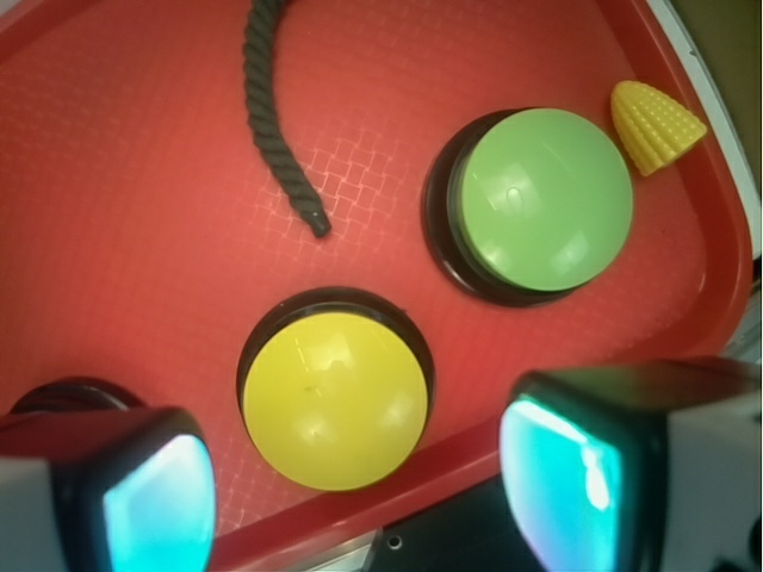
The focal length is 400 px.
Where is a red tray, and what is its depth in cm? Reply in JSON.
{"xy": [152, 238], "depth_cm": 17.5}
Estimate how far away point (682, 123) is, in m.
0.157
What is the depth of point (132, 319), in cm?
17.6
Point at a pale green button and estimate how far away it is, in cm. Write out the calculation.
Location: (544, 199)
Edge pixels: (526, 287), (566, 112)
Span in pixels = √((566 - 526)² + (287 - 112)²) = 180 px
Real span ≈ 6.9 cm
Depth = focal length × real span / span in pixels = 400 × 6.9 / 180 = 15.3 cm
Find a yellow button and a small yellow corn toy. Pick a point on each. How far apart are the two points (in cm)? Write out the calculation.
Yellow button: at (335, 399), depth ≈ 14.3 cm
Small yellow corn toy: at (658, 130), depth ≈ 16.0 cm
Gap across the image ≈ 17.7 cm
Depth gap = 16.0 - 14.3 = 1.7 cm
Distance = √(gap across the image² + depth gap²) = √(17.7² + 1.7²) = 17.8 cm
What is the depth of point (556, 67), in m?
0.180
